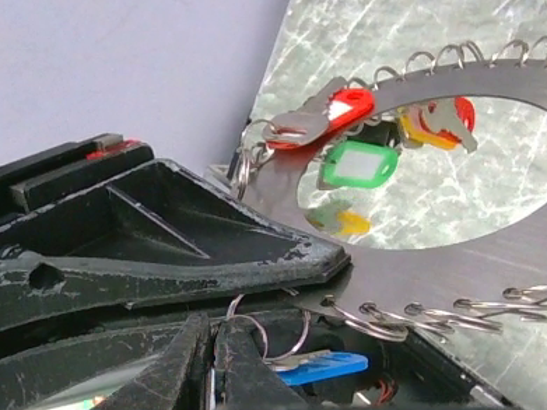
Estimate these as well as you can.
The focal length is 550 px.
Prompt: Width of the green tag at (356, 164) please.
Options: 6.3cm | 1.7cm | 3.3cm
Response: 1.7cm

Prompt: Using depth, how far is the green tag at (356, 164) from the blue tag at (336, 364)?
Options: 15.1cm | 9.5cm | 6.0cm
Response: 9.5cm

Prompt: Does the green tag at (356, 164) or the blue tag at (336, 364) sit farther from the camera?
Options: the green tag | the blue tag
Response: the green tag

